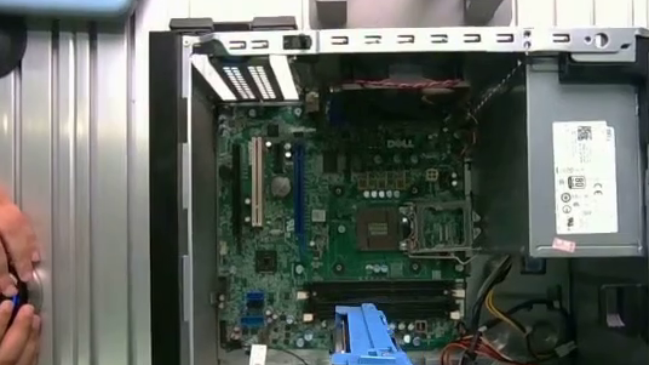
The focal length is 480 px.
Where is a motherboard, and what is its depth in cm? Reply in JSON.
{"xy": [348, 215], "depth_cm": 47.0}
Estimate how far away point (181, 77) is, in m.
0.322
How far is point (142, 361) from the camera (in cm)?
49.2
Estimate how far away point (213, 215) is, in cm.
46.1
